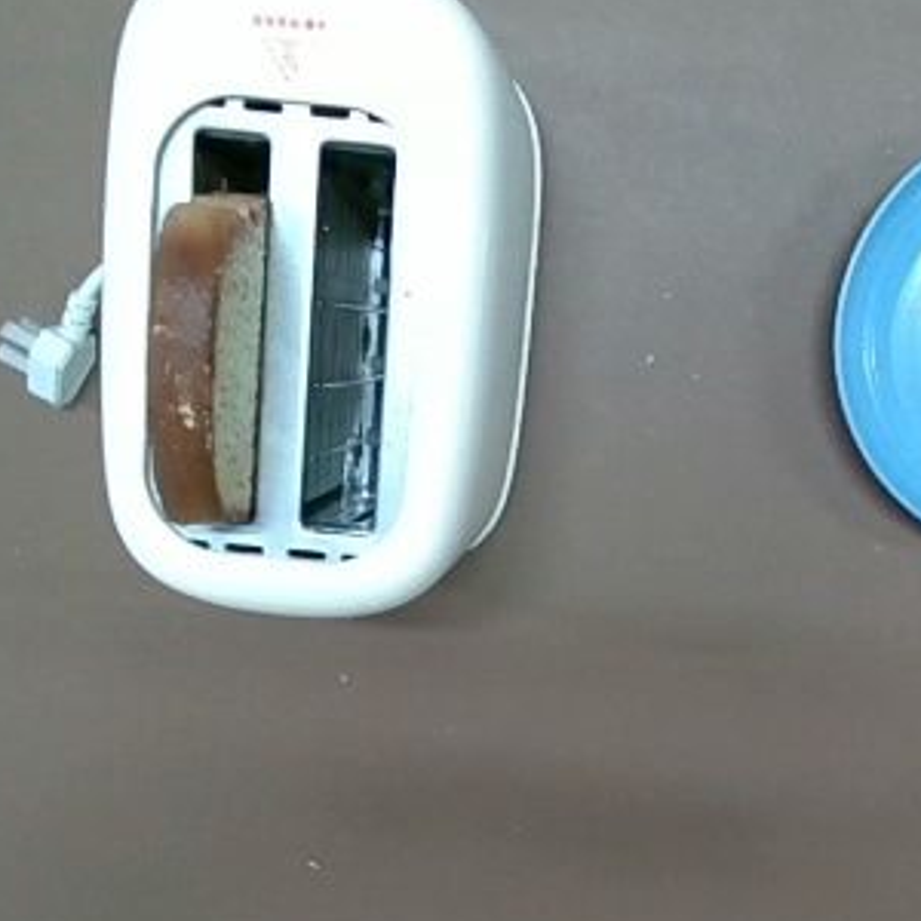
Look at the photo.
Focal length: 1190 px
Measuring x from the photo's centre, increasing to the left, is the toaster's horizontal error positive or negative?
positive

If this photo were placed immediately to the right of another photo, would the toaster be closer to the join than to this photo's outer edge?
yes

